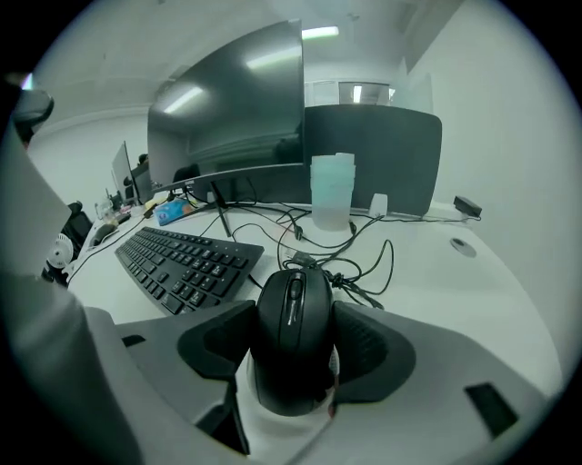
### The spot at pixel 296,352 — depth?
Somewhere near 3.3 inches.

